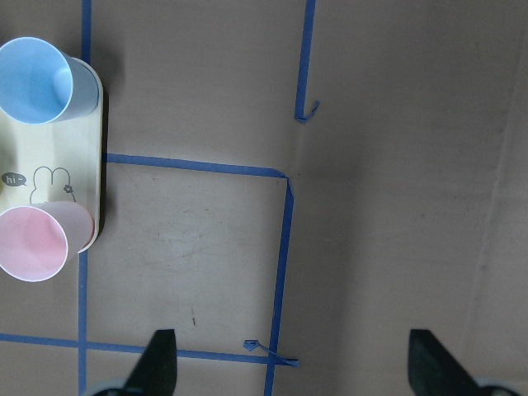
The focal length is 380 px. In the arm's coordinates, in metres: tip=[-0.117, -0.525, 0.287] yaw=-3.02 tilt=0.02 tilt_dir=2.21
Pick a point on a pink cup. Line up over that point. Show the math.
Pink cup: at (37, 242)
Where the gripper would land: (275, 214)
Offset right in the picture ~ -0.265 m
Offset up in the picture ~ -0.018 m
Picture right, in the arm's axes = (cos(yaw), sin(yaw)) = (cos(-3.02), sin(-3.02)) = (-0.993, -0.121)
Picture up, in the arm's axes = (-sin(yaw), cos(yaw)) = (0.121, -0.993)
Move = offset right * picture right + offset up * picture up = -0.265 * (-0.993, -0.121) + (-0.018) * (0.121, -0.993) = (0.261, 0.050) m
Goal = tip + move = (-0.117, -0.525) + (0.261, 0.050) = (0.144, -0.475) m
Length of the move = sqrt(0.261**2 + 0.050**2) = 0.266 m
Lined up already (within 0.02 m)? 0.266 >= 0.02, so no
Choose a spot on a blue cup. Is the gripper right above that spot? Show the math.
Blue cup: at (37, 78)
Where the gripper would land: (275, 214)
Offset right in the picture ~ -0.247 m
Offset up in the picture ~ 0.158 m
Picture right, in the arm's axes = (cos(yaw), sin(yaw)) = (cos(-3.02), sin(-3.02)) = (-0.993, -0.121)
Picture up, in the arm's axes = (-sin(yaw), cos(yaw)) = (0.121, -0.993)
Move = offset right * picture right + offset up * picture up = -0.247 * (-0.993, -0.121) + 0.158 * (0.121, -0.993) = (0.264, -0.127) m
Goal = tip + move = (-0.117, -0.525) + (0.264, -0.127) = (0.147, -0.652) m
Length of the move = sqrt(0.264**2 + (-0.127)**2) = 0.293 m
Lined up (within 0.02 m)? 0.293 >= 0.02, so no
